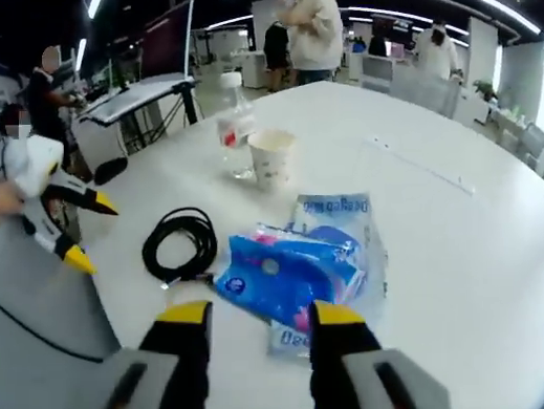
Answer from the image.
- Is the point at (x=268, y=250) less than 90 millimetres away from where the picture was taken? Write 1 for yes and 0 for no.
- 0
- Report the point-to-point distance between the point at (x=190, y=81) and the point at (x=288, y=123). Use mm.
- 287 millimetres
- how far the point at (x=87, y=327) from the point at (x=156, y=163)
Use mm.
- 379 millimetres
